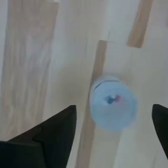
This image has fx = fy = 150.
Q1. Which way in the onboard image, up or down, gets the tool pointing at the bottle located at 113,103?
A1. up

